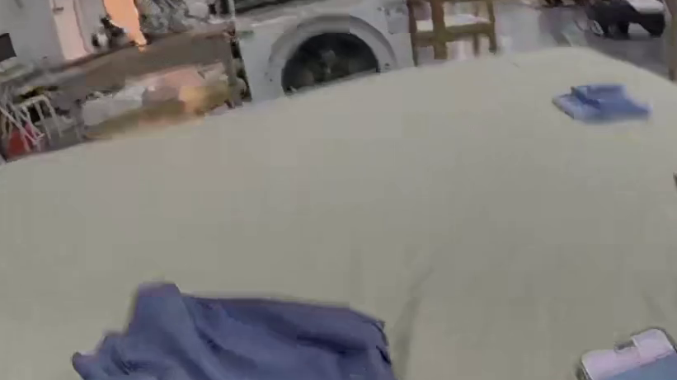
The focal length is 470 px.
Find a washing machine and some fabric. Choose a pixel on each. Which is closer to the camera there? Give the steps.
Washing machine: pixel (313, 30), depth ≈ 154.6 cm
Fabric: pixel (506, 237), depth ≈ 43.8 cm
Compare the depths: 43.8 < 154.6
Closer: fabric
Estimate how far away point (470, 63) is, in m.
1.08
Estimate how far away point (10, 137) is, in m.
3.97
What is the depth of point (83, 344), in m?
0.40
